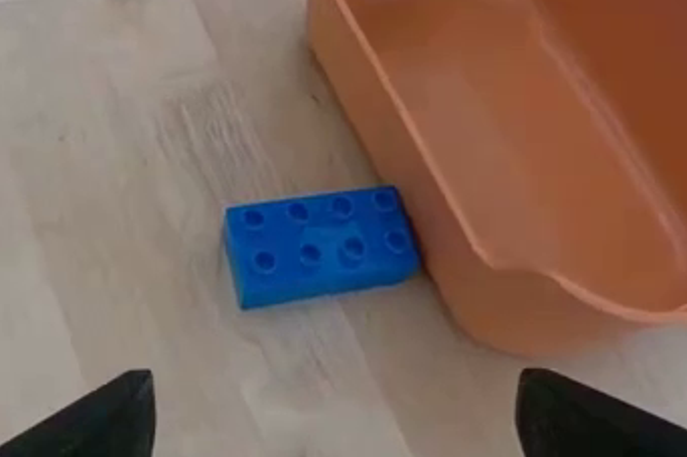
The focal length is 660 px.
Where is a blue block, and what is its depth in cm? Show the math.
Position in the image: (315, 246)
Endpoints: (229, 259), (410, 228)
Span in the image = sqrt((410 - 229)^2 + (259 - 228)^2) = 184 px
True span: about 6.5 cm
Distance = focal length * true span / span in the image = 660 * 6.5 / 184 = 23.3 cm
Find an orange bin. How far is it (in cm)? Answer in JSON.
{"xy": [641, 151], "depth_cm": 27.8}
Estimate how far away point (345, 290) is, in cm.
23.4
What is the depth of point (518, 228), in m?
0.26
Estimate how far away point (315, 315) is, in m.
0.23
